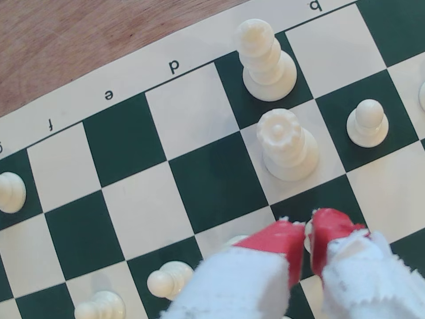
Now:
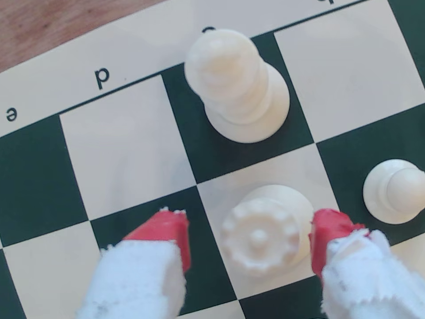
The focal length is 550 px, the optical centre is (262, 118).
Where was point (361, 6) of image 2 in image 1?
[339, 11]
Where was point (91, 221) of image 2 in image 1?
[169, 161]
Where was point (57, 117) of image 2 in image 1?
[143, 94]
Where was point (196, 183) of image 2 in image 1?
[239, 129]
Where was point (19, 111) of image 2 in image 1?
[114, 92]
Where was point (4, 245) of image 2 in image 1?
[102, 186]
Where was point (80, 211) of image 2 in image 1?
[161, 155]
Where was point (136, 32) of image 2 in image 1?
[195, 37]
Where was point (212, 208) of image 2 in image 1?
[250, 144]
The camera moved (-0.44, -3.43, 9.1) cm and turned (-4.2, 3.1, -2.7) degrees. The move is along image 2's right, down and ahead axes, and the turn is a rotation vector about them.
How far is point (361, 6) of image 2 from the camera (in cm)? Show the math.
In image 1: (339, 11)
Lens distortion: too large to triangulate
Depth by eye ≈ 16.7 cm
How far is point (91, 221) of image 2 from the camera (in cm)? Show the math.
In image 1: (169, 161)
Lens distortion: too large to triangulate
Depth by eye ≈ 16.4 cm
